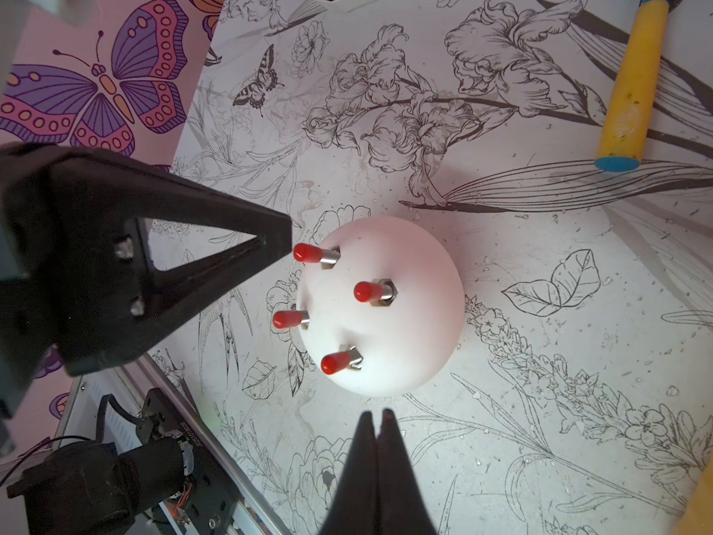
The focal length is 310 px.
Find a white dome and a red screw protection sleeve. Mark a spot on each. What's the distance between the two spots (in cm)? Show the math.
White dome: at (400, 326), depth ≈ 17.3 cm
Red screw protection sleeve: at (284, 319), depth ≈ 17.8 cm
Gap across the image ≈ 6.6 cm
Depth gap = 17.8 − 17.3 = 0.5 cm
Total distance = √(gap across the image² + depth gap²) = √(6.6² + 0.5²) = 6.6 cm
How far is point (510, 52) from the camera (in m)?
0.263
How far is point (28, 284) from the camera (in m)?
0.083
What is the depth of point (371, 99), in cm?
32.2
